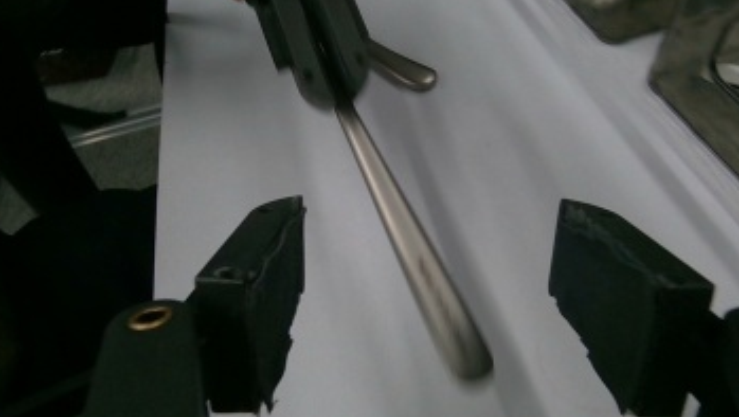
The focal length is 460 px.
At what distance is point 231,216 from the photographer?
0.766 ft

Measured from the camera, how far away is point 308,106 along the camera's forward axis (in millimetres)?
269

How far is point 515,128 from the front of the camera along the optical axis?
234mm

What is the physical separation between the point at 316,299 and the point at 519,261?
0.088 meters

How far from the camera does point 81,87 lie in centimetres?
137.1

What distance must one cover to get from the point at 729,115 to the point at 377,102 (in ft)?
0.546

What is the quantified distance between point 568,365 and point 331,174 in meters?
0.138

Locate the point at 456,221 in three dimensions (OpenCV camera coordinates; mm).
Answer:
(40, 6, 210)

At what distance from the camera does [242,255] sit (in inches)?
2.96

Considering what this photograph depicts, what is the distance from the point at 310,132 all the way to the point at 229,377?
198mm

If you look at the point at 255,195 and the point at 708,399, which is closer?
the point at 708,399

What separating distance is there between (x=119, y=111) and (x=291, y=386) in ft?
4.324

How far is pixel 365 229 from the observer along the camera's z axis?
21.6 centimetres

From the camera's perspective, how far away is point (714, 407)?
6.3 centimetres

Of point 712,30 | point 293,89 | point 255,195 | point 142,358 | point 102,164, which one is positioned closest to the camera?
point 142,358

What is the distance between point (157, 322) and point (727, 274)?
0.663 feet

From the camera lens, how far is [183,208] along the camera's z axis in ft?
0.793

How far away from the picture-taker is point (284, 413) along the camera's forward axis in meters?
0.177

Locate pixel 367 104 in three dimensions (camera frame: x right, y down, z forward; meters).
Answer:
(-0.001, -0.059, 0.261)

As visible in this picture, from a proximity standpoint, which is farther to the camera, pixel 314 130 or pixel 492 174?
pixel 314 130

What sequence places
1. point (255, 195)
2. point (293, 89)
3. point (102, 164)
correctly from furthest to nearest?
point (102, 164) > point (293, 89) > point (255, 195)

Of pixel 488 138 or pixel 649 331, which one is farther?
pixel 488 138

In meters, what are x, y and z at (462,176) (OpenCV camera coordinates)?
(0.045, -0.016, 0.223)
